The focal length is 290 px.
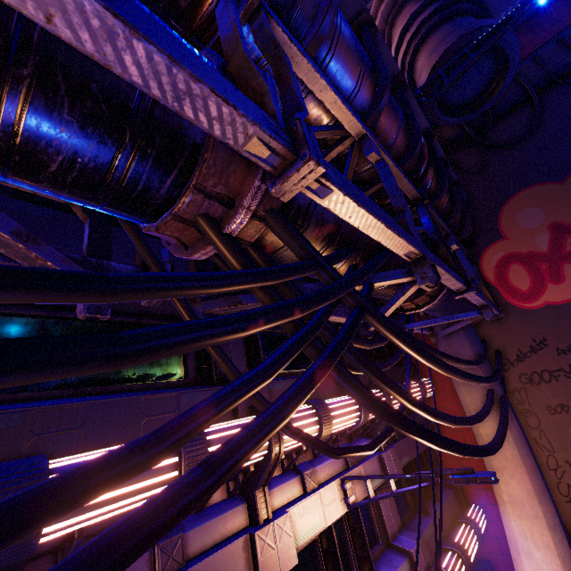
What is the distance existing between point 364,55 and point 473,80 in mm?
6880

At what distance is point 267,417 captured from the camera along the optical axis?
1.48 meters

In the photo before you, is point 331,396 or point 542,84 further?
point 542,84

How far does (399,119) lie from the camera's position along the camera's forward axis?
5301mm

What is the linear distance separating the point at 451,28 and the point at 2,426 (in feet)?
43.9

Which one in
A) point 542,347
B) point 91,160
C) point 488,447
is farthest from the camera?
point 542,347

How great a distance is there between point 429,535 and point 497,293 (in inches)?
311

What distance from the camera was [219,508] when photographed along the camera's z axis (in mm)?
4895

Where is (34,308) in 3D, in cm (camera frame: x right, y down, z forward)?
(-381, 35, 434)

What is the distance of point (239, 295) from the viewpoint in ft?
10.5

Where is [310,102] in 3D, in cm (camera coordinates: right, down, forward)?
(37, -266, 414)

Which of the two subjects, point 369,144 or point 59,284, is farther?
point 369,144

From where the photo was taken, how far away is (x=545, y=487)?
707 centimetres

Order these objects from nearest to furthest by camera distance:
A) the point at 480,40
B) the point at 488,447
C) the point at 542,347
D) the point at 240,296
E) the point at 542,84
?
the point at 240,296, the point at 488,447, the point at 480,40, the point at 542,347, the point at 542,84

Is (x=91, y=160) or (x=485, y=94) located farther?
(x=485, y=94)

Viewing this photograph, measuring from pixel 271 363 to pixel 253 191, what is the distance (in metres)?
1.20

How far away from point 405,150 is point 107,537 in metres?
6.64

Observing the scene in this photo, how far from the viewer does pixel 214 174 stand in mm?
1952

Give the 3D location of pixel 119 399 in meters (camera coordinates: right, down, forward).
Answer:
(-2.44, 1.67, 4.18)

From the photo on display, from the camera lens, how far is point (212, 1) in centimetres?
288

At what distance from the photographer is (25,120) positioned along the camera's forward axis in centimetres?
138

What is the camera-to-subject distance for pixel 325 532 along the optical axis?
670 cm

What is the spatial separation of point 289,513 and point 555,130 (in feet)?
44.9
